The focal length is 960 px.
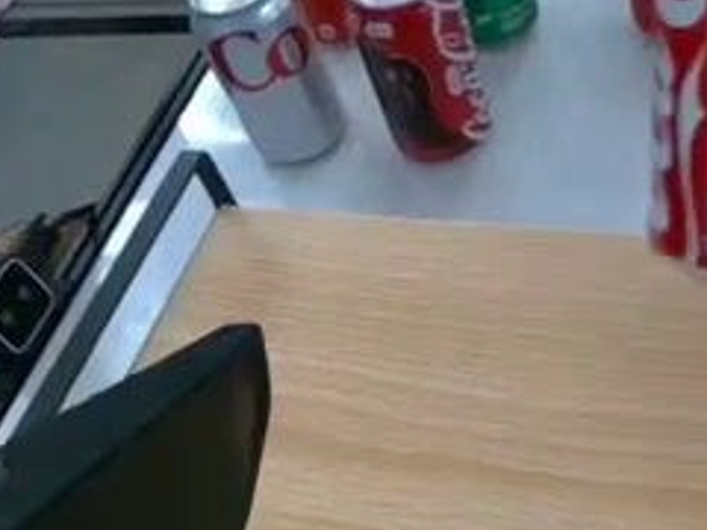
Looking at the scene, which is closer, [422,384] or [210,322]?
[422,384]

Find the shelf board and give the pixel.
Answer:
(534, 457)

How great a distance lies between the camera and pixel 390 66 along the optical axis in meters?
0.545

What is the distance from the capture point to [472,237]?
362 mm

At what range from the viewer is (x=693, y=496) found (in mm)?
274

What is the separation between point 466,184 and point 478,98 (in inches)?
2.09

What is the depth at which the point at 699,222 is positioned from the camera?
21.4cm

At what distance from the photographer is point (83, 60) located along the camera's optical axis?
2.485 metres

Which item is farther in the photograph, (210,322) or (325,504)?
(210,322)

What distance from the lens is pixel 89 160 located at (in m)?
2.208

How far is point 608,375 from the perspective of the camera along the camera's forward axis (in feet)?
1.010

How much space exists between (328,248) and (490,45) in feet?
1.070

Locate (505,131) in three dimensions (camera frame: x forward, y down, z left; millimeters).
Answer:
(605, -86, -99)

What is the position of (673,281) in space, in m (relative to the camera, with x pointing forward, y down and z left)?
(0.321, 0.006, -0.111)

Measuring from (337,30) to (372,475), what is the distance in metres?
0.449

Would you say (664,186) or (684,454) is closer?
(664,186)

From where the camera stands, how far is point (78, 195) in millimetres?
2135

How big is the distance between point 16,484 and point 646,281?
28.1 centimetres
